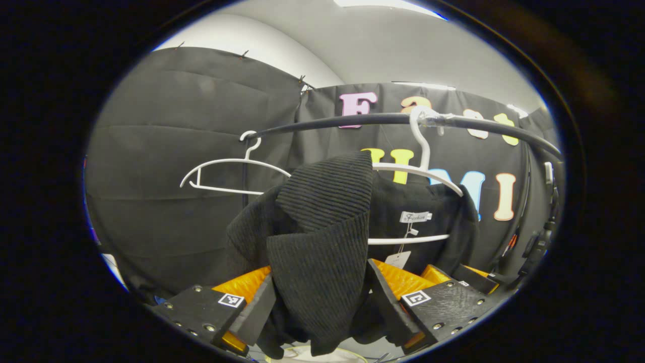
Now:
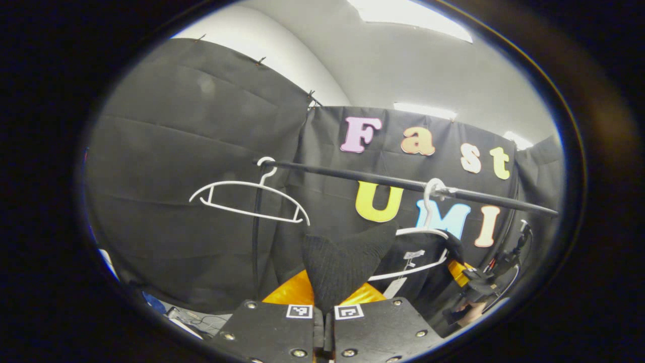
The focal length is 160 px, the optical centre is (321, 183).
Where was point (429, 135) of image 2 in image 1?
[427, 103]
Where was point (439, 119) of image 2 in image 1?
[435, 89]
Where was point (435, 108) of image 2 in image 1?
[432, 84]
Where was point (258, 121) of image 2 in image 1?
[249, 109]
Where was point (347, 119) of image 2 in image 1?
[341, 96]
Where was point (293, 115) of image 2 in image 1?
[285, 100]
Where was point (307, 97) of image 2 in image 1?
[298, 82]
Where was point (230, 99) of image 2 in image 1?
[218, 92]
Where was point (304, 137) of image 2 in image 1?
[299, 120]
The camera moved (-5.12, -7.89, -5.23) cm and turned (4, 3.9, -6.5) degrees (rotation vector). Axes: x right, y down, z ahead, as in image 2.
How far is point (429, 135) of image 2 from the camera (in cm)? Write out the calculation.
In image 1: (427, 103)
Lens distortion: too large to triangulate
Estimated depth ~ 93.7 cm
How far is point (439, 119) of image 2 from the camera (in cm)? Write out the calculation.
In image 1: (435, 89)
Lens distortion: too large to triangulate
Estimated depth ~ 90.1 cm
